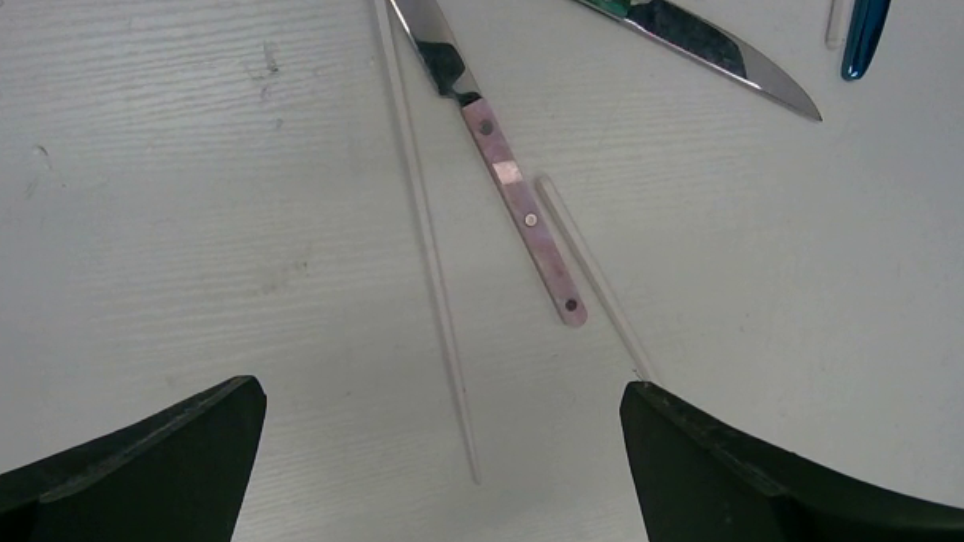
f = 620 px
Prompt: Which way would a fan aimed from the blue utensil located at column 877, row 2 at the pink-handled knife located at column 512, row 191 push the air, left or right as seen by the camera?
Options: left | right
Response: left

Prompt: To line the teal-handled knife located at column 631, row 2 up horizontally with the blue utensil located at column 877, row 2 in the image, which way should it slide, right or left?
Options: left | right
Response: right

